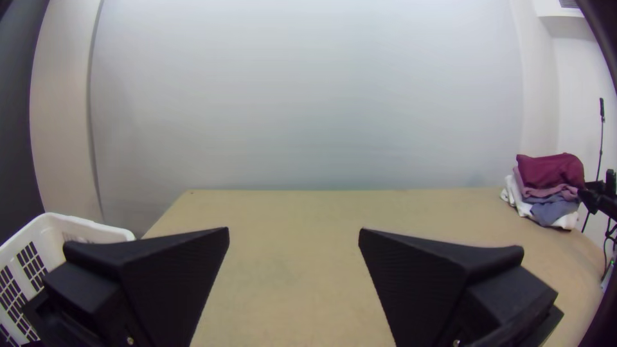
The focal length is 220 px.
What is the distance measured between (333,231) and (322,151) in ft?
0.94

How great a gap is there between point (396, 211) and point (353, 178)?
218mm

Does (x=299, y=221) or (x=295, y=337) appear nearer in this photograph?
(x=295, y=337)

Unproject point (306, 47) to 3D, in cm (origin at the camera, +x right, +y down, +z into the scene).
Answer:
(3.5, -33.0, 49.1)

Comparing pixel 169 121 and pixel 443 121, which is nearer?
pixel 169 121

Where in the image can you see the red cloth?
[546,171]

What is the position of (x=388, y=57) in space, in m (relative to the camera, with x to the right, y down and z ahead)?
(0.266, -0.335, 0.511)

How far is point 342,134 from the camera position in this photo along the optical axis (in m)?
0.58

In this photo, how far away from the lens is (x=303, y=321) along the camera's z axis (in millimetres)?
188

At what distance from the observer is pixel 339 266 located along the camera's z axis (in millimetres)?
271

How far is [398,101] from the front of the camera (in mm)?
558

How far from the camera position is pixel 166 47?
44.9cm

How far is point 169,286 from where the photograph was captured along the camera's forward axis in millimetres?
57

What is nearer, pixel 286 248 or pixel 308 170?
pixel 286 248

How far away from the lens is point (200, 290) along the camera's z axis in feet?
0.25

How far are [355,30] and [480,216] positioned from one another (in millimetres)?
569

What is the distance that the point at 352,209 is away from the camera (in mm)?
427

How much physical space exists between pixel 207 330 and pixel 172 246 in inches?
6.65
